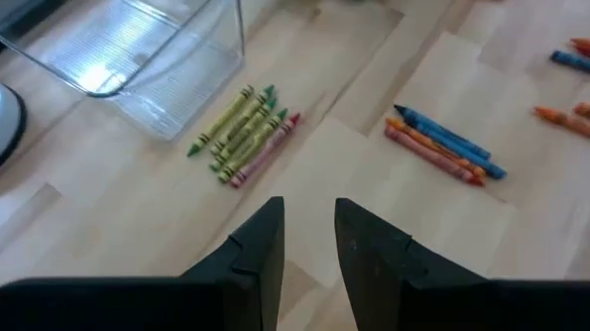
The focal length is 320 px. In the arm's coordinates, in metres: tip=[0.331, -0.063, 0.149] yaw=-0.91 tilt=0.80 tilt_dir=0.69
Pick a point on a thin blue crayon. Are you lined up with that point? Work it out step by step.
Thin blue crayon: at (495, 171)
Where the gripper would land if it went straight down: (302, 267)
Offset right in the picture ≈ 0.161 m
Offset up in the picture ≈ 0.072 m
Picture right, in the arm's axes = (cos(yaw), sin(yaw)) = (cos(-0.91), sin(-0.91)) = (0.614, -0.790)
Picture up, in the arm's axes = (-sin(yaw), cos(yaw)) = (0.790, 0.614)
Move = offset right × picture right + offset up × picture up = 0.161 × (0.614, -0.790) + 0.072 × (0.790, 0.614) = (0.156, -0.083) m
New position = tip + move = (0.331, -0.063) + (0.156, -0.083) = (0.487, -0.146) m
Distance to move = √(0.156² + (-0.083)²) = 0.177 m
Lined up (within 0.02 m)? 0.177 ≥ 0.02, so no
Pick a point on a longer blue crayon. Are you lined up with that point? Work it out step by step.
Longer blue crayon: at (413, 118)
Where the gripper would land if it went straight down: (302, 267)
Offset right in the picture ≈ 0.105 m
Offset up in the picture ≈ 0.126 m
Picture right, in the arm's axes = (cos(yaw), sin(yaw)) = (cos(-0.91), sin(-0.91)) = (0.614, -0.790)
Picture up, in the arm's axes = (-sin(yaw), cos(yaw)) = (0.790, 0.614)
Move = offset right × picture right + offset up × picture up = 0.105 × (0.614, -0.790) + 0.126 × (0.790, 0.614) = (0.164, -0.006) m
New position = tip + move = (0.331, -0.063) + (0.164, -0.006) = (0.495, -0.069) m
Distance to move = √(0.164² + (-0.006)²) = 0.164 m
Lined up (within 0.02 m)? 0.164 ≥ 0.02, so no
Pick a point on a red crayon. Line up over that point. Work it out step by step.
Red crayon: at (394, 133)
Where the gripper would land if it went straight down: (302, 267)
Offset right in the picture ≈ 0.085 m
Offset up in the picture ≈ 0.113 m
Picture right, in the arm's axes = (cos(yaw), sin(yaw)) = (cos(-0.91), sin(-0.91)) = (0.614, -0.790)
Picture up, in the arm's axes = (-sin(yaw), cos(yaw)) = (0.790, 0.614)
Move = offset right × picture right + offset up × picture up = 0.085 × (0.614, -0.790) + 0.113 × (0.790, 0.614) = (0.141, 0.002) m
New position = tip + move = (0.331, -0.063) + (0.141, 0.002) = (0.472, -0.061) m
Distance to move = √(0.141² + 0.002²) = 0.141 m
Lined up before moving (within 0.02 m)? 0.141 ≥ 0.02, so no
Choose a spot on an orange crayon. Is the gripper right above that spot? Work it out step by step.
Orange crayon: at (420, 138)
Where the gripper would land if it went straight down: (302, 267)
Offset right in the picture ≈ 0.106 m
Offset up in the picture ≈ 0.106 m
Picture right, in the arm's axes = (cos(yaw), sin(yaw)) = (cos(-0.91), sin(-0.91)) = (0.614, -0.790)
Picture up, in the arm's axes = (-sin(yaw), cos(yaw)) = (0.790, 0.614)
Move = offset right × picture right + offset up × picture up = 0.106 × (0.614, -0.790) + 0.106 × (0.790, 0.614) = (0.149, -0.019) m
New position = tip + move = (0.331, -0.063) + (0.149, -0.019) = (0.480, -0.082) m
Distance to move = √(0.149² + (-0.019)²) = 0.150 m
Lined up (within 0.02 m)? 0.150 ≥ 0.02, so no
